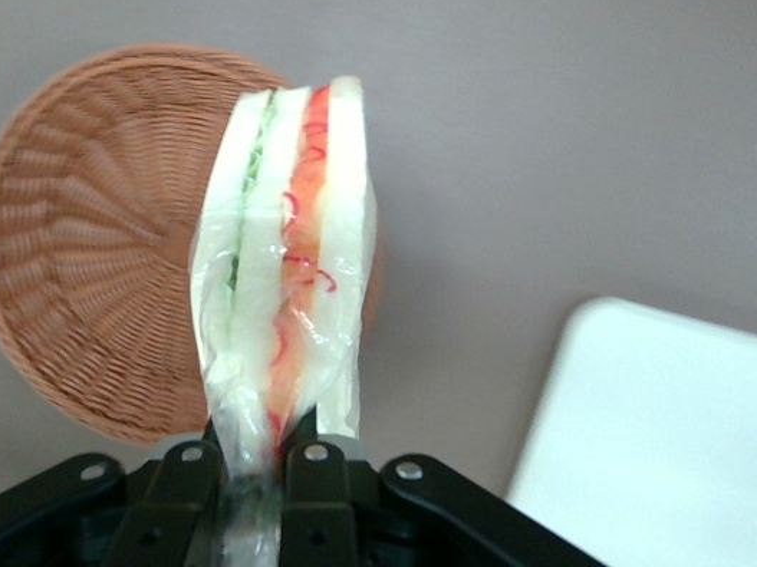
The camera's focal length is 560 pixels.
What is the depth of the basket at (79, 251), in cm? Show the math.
Real span ≈ 27.3 cm
Opposite edges: (65, 410), (153, 45)
Span in the image = √((153 - 65)² + (410 - 45)²) = 375 px
Depth = focal length × real span / span in the image = 560 × 27.3 / 375 = 40.8 cm
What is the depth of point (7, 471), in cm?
48.3
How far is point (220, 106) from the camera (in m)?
0.411
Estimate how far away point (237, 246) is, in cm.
14.5
